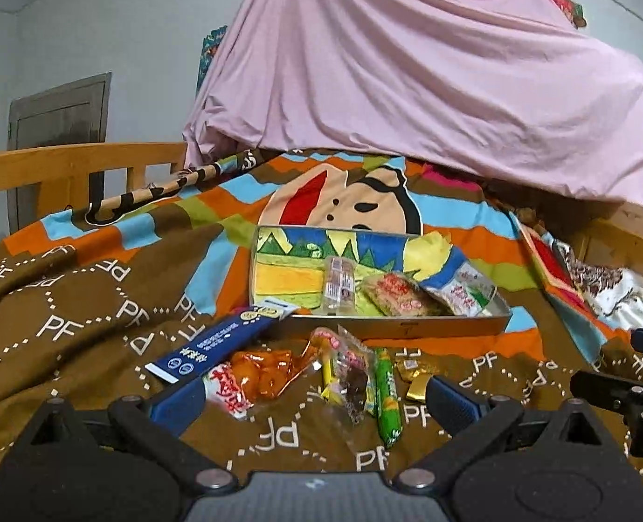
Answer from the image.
Is the tray @ 407,327 nearer the camera than the green stick @ 387,402, or is it the reverse?
Options: the tray | the green stick
Answer: the green stick
What's the camera depth reading for the point at 287,448?
Options: 8 cm | 5 cm | 13 cm | 20 cm
Answer: 20 cm
What's the camera depth reading for the point at 397,520?
Options: 3 cm | 4 cm
Answer: 4 cm
please estimate depth for the point at 85,129
Options: 82 cm | 124 cm
Answer: 124 cm
What depth does the camera see the point at 83,191 at?
Options: 50 cm | 92 cm
Answer: 50 cm
distance camera the point at 581,344
Options: 20 cm | 38 cm
Answer: 38 cm
Is the point at 98,300 nearer the camera than the point at 381,160, or is it the reverse?
Options: the point at 98,300 | the point at 381,160
Answer: the point at 98,300
